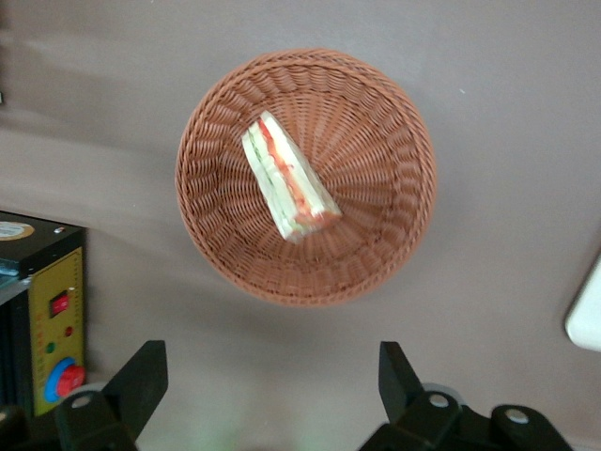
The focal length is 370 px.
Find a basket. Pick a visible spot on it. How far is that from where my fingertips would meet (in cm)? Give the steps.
Where the fingertips would meet: at (276, 347), depth ~ 16.3 cm
Basket: at (358, 127), depth ~ 42.6 cm
Ahead = object depth - fingertip depth = 42.6 - 16.3 = 26.3 cm
Right of the fingertips ~ 7.7 cm
Down from the fingertips ~ -17.3 cm
Total distance = sqrt(ahead**2 + right**2 + down**2) = sqrt(26.3**2 + 7.7**2 + (-17.3)**2) = 32.4 cm
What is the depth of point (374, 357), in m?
0.542
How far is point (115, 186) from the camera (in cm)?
47.6
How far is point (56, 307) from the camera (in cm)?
45.5
